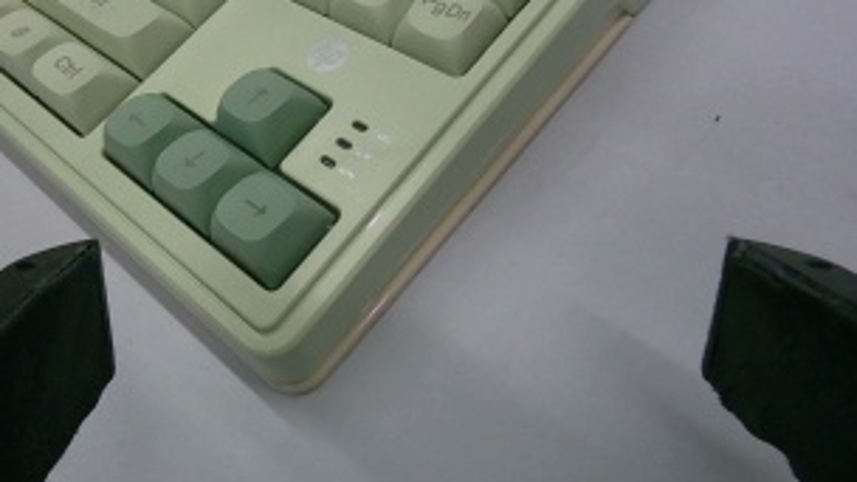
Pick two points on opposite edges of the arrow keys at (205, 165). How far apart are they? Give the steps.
Physical span ≈ 1.6 cm
Edges: (173, 207), (224, 143)
Apparent span = √((224 - 173)² + (207 - 143)²) = 82 px
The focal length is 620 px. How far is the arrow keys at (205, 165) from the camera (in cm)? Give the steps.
Depth = focal length × physical span / apparent span = 620 × 1.6 / 82 = 12.1 cm
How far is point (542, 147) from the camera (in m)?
0.142
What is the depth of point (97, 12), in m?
0.151
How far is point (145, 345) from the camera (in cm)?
13.5
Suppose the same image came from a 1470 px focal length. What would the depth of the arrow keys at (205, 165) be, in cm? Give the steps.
Depth = focal length × physical span / apparent span = 1470 × 1.6 / 82 = 28.7 cm
